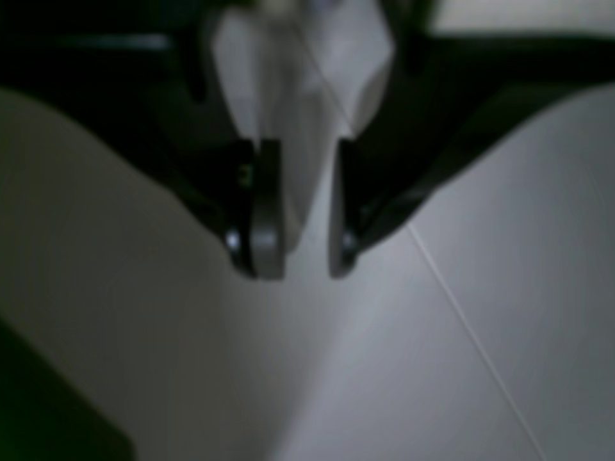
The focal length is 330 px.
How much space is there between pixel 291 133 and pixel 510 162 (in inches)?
4.80

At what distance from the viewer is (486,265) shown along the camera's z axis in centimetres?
15.6

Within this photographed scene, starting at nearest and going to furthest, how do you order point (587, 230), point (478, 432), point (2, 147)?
point (2, 147)
point (478, 432)
point (587, 230)

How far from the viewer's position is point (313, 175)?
0.13 m

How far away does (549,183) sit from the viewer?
18.8cm

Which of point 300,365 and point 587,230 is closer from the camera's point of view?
point 300,365

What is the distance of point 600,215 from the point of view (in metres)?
0.20

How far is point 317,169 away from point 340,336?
66 mm

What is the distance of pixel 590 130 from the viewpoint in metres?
0.21

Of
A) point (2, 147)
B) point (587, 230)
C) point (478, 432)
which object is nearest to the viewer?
point (2, 147)

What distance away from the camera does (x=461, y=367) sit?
138mm

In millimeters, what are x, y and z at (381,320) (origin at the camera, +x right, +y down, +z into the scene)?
(29, 35, 129)

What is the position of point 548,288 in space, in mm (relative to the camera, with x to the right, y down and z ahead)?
(116, 28, 168)

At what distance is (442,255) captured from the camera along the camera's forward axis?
14.8 centimetres

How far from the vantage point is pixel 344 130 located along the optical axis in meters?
0.14

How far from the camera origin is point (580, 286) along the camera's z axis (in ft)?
0.58

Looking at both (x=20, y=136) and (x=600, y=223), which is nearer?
(x=20, y=136)

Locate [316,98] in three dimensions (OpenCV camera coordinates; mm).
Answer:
(4, -56, 141)

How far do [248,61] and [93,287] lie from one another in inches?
3.86

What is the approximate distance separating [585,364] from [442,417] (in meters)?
0.09

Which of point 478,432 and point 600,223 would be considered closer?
point 478,432

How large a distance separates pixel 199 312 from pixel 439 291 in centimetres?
9.8

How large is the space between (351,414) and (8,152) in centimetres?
13.3
